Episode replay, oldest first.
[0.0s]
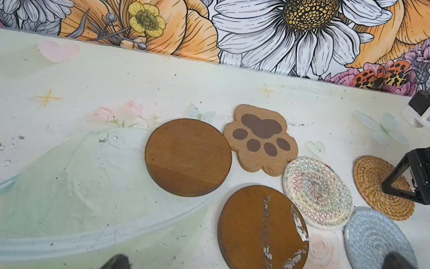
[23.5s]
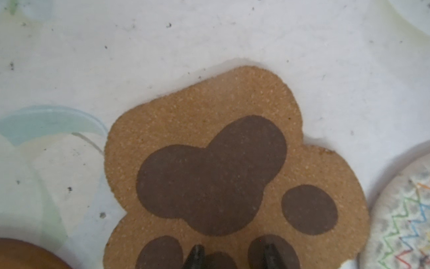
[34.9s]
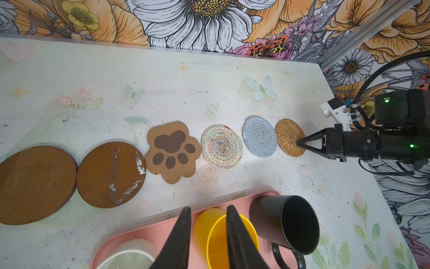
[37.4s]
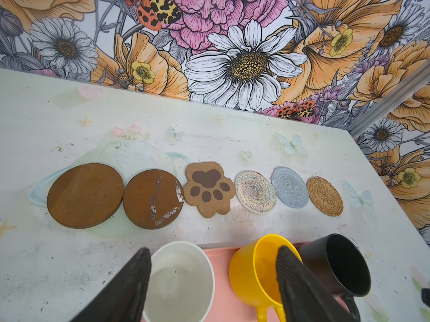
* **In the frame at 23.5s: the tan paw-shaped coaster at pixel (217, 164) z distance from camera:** 9.9 centimeters
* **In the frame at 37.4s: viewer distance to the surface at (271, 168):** 49.3 centimeters
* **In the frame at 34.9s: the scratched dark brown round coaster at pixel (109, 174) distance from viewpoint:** 27.1 centimeters
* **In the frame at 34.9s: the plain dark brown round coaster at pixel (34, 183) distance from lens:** 23.8 centimeters
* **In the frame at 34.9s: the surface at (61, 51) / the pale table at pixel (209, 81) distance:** 34.2 centimeters
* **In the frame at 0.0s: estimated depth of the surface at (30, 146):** 34.3 centimeters
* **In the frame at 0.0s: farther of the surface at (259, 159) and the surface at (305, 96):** the surface at (305, 96)
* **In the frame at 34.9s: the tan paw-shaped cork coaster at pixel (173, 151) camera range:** 32.4 centimeters
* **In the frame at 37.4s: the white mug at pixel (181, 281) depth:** 28.7 centimeters
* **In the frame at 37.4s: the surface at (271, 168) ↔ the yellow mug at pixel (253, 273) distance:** 30.0 centimeters
